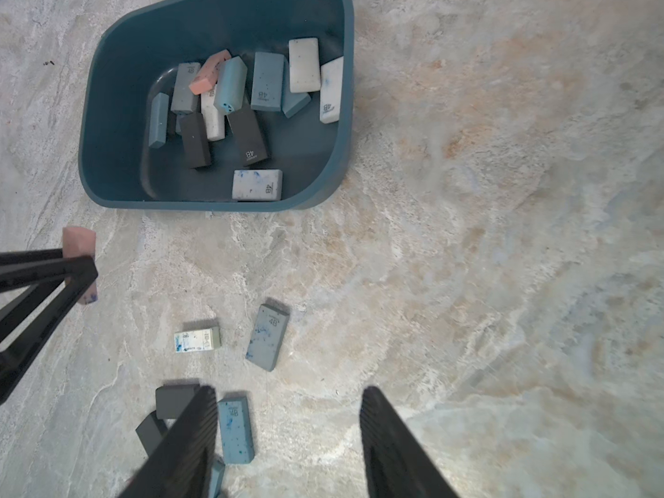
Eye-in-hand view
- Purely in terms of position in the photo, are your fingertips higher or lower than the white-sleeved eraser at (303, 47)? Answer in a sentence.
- In the photo, the fingertips appear lower than the white-sleeved eraser at (303, 47).
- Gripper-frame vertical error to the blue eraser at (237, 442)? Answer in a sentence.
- Nudge it 0.175 metres down.
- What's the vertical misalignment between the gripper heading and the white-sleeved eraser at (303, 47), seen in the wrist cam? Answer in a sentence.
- Offset is 0.092 metres up.
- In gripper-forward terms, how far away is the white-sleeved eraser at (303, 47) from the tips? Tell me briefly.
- 0.234 metres from the fingertips.
